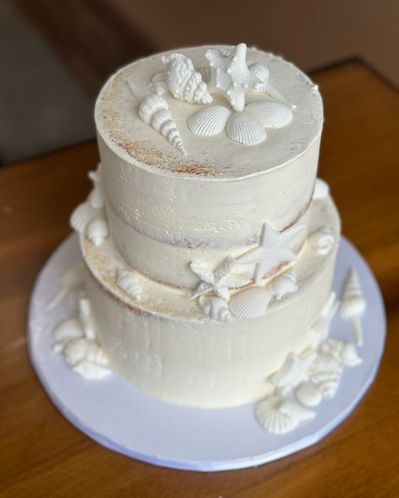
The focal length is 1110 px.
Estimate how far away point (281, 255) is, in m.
0.80
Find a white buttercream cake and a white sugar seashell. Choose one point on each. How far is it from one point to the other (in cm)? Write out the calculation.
White buttercream cake: pixel (206, 232), depth ≈ 76.7 cm
White sugar seashell: pixel (353, 304), depth ≈ 93.9 cm
Gap in the image plane ≈ 13.9 cm
Depth gap = 93.9 - 76.7 = 17.2 cm
Distance = √(gap in the image plane² + depth gap²) = √(13.9² + 17.2²) = 22.1 cm
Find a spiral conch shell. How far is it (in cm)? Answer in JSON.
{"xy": [181, 81], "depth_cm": 76.7}
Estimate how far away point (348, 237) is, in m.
1.03
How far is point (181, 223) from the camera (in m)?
0.76
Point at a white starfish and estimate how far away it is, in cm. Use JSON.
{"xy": [232, 74], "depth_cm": 76.3}
